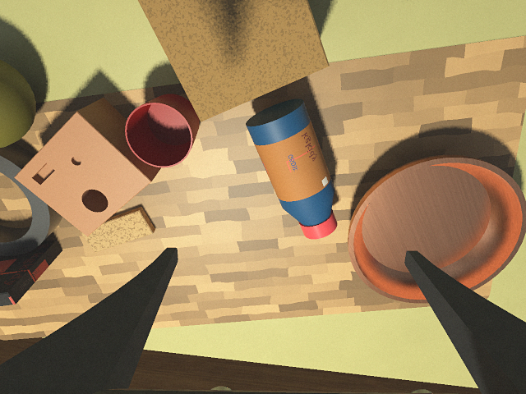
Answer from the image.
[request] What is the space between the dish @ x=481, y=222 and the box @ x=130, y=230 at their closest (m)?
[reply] 0.175
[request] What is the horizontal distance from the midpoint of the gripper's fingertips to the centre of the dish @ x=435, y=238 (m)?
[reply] 0.157
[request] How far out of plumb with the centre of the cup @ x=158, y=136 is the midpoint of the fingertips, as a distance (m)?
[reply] 0.088
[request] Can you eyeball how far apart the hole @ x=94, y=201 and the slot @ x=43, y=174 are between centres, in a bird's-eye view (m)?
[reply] 0.040
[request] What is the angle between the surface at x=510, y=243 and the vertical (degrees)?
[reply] 10
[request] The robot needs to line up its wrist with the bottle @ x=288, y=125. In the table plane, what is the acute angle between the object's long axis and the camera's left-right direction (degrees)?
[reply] 68
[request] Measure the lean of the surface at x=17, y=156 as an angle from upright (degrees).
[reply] 0
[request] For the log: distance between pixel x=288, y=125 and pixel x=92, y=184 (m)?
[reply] 0.153
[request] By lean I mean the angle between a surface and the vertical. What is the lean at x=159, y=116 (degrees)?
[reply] 90
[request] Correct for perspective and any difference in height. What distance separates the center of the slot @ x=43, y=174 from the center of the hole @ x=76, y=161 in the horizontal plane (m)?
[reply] 0.029
